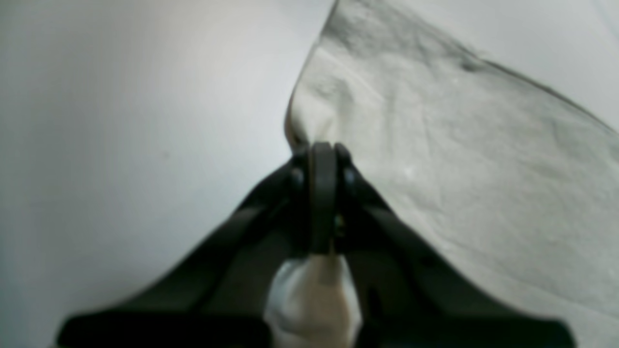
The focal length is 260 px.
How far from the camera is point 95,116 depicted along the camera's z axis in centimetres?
11.6

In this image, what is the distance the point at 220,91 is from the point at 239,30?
0.113ft

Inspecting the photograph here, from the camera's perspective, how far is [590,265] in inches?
5.29

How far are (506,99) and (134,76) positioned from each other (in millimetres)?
195

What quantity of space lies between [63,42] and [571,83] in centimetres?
27.1

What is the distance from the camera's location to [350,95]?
0.134 metres

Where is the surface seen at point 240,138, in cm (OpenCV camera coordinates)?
(-3.4, -1.8, 12.2)

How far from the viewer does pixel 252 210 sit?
0.079 metres

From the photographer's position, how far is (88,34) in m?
0.122

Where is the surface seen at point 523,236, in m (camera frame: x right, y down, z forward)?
(0.110, 0.031, 0.137)

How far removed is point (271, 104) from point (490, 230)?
130mm

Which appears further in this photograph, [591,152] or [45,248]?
[591,152]

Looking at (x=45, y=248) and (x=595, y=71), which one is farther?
(x=595, y=71)

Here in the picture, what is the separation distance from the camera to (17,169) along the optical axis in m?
0.108

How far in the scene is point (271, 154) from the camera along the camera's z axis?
0.122 m

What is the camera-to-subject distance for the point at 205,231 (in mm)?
112

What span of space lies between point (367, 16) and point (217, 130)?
99 millimetres

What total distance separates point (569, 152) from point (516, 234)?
2.31 inches

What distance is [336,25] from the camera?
5.47 inches

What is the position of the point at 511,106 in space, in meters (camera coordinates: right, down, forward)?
(0.112, -0.040, 0.148)
